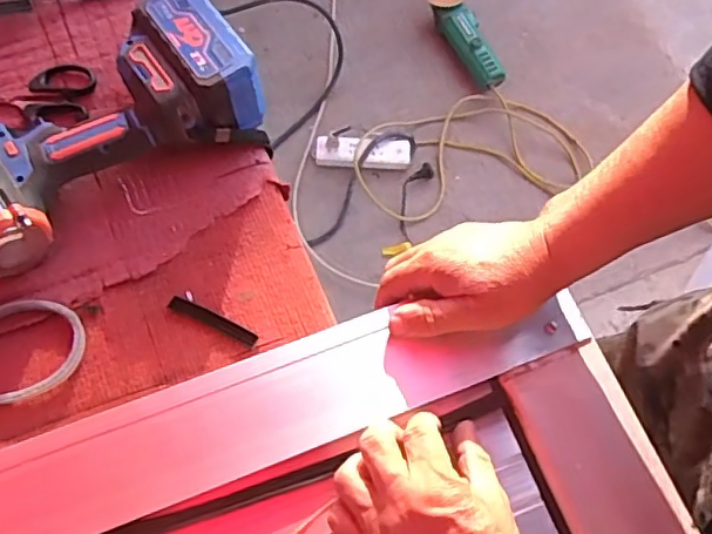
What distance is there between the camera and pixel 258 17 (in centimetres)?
145.2

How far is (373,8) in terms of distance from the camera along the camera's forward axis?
148.1 cm

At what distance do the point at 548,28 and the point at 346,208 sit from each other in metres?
0.660

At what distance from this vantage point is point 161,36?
49.2 centimetres

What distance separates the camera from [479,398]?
0.458 metres

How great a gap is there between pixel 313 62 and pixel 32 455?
1.188 metres

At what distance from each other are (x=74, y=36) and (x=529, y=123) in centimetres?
104.2

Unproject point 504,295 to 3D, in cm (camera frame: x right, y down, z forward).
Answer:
(9.6, 1.8, 43.2)

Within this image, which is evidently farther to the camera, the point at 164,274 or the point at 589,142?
the point at 589,142

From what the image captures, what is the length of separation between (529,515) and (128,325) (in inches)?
12.10

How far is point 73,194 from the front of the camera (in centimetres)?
51.4

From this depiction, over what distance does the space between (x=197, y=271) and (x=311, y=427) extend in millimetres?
153

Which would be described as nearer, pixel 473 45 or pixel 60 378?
pixel 60 378

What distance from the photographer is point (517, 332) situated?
0.469m

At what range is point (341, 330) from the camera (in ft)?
1.518

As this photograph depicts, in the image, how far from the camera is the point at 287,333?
490mm

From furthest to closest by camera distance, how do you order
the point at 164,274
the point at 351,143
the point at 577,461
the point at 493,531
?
the point at 351,143, the point at 164,274, the point at 577,461, the point at 493,531

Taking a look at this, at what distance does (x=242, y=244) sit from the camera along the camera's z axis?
0.517m

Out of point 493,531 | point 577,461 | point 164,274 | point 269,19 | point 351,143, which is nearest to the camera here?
point 493,531

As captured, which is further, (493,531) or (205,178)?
(205,178)

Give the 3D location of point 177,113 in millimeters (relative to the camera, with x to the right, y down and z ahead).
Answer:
(-132, -113, 487)

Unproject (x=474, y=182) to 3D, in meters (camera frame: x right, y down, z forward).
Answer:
(0.242, -0.173, 1.368)

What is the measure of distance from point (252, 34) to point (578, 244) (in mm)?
1206
